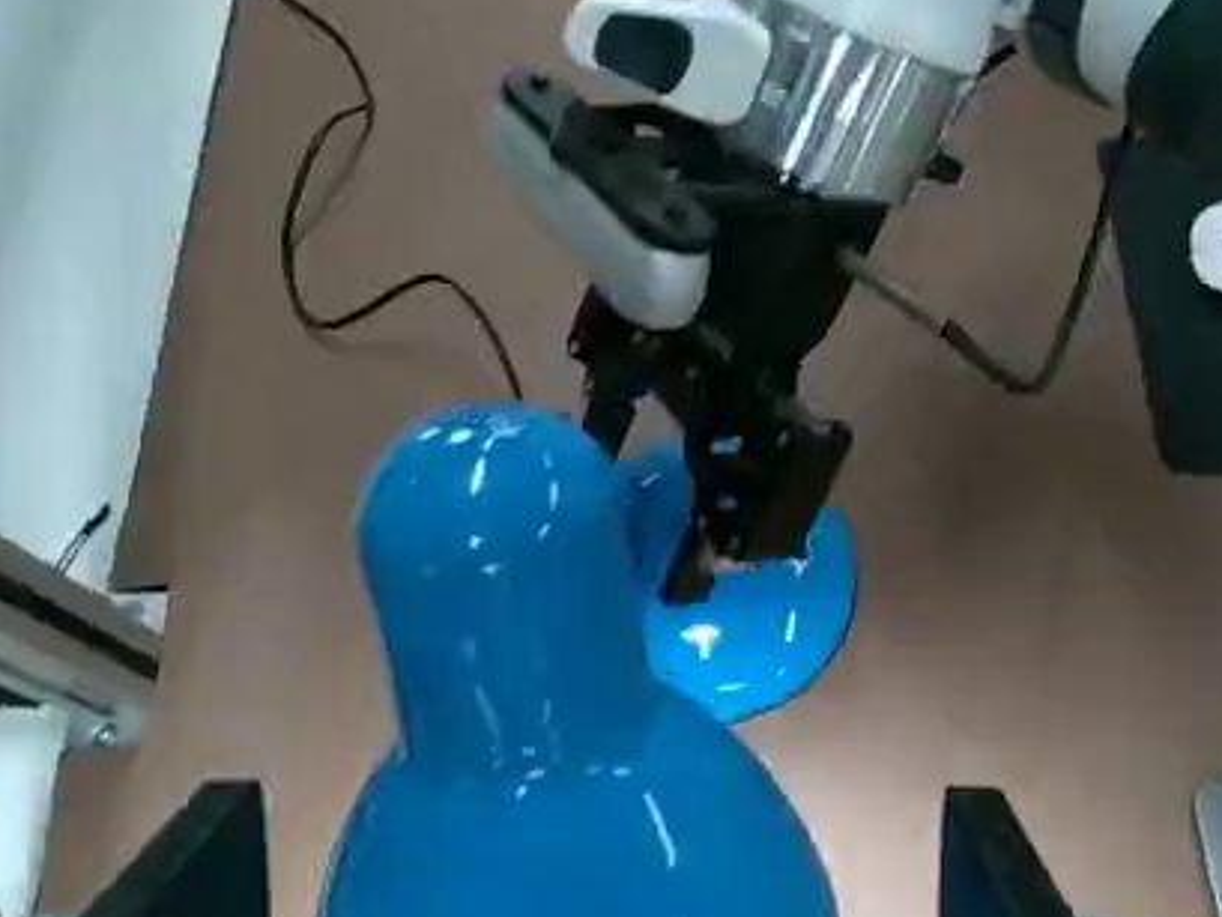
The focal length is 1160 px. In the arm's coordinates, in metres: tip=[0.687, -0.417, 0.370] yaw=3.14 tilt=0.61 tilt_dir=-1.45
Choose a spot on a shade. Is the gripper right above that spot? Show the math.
Shade: pixel (581, 894)
Spot straight below the gripper: (666, 867)
Offset right in the picture ≈ -0.016 m
Offset up in the picture ≈ -0.005 m
Picture right, in the arm's axes = (cos(yaw), sin(yaw)) = (cos(3.14), sin(3.14)) = (-1.000, 0.002)
Picture up, in the arm's axes = (-sin(yaw), cos(yaw)) = (-0.002, -1.000)
Move = offset right * picture right + offset up * picture up = -0.016 * (-1.000, 0.002) + (-0.005) * (-0.002, -1.000) = (0.016, 0.005) m
New position = tip + move = (0.687, -0.417) + (0.016, 0.005) = (0.703, -0.412) m
Length of the move = sqrt(0.016^2 + 0.005^2) = 0.017 m
Lined up (within 0.02 m)? 0.017 < 0.02, so yes
